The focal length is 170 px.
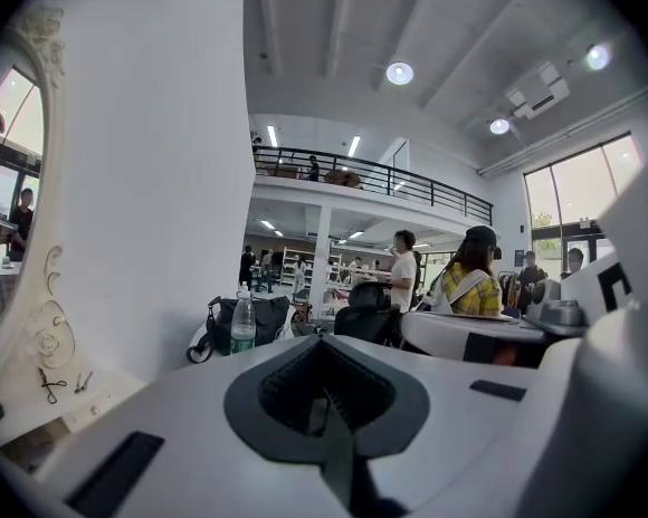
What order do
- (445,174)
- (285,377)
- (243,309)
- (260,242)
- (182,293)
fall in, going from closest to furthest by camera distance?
(285,377), (243,309), (182,293), (445,174), (260,242)

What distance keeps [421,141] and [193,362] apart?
5.633 metres

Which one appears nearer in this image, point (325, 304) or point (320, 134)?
point (325, 304)

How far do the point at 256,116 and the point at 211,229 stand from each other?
4.467 m

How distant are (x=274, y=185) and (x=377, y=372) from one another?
3.640m

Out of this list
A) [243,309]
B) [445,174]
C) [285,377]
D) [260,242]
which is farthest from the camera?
[260,242]

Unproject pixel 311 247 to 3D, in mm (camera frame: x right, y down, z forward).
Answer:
(-464, -425, 6057)

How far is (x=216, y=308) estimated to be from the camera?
59.6cm

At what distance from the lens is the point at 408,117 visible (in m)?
3.380

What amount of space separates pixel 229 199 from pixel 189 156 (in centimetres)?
53.9

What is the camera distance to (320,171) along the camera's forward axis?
145.15 inches

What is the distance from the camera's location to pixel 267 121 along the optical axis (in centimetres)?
359.0

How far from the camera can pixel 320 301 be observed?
3337mm

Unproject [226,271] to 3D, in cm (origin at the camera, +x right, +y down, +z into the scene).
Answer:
(-77.9, 10.5, 123.2)

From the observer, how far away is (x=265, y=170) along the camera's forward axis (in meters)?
3.373

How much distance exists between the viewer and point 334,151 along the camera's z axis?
4.624m

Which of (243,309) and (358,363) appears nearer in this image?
(358,363)

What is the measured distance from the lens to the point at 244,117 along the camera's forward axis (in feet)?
3.234

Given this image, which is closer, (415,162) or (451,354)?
(451,354)

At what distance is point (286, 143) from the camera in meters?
4.326

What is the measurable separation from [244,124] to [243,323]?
1406 mm

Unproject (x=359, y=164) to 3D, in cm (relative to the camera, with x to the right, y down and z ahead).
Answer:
(88.8, -235.6, 384.9)
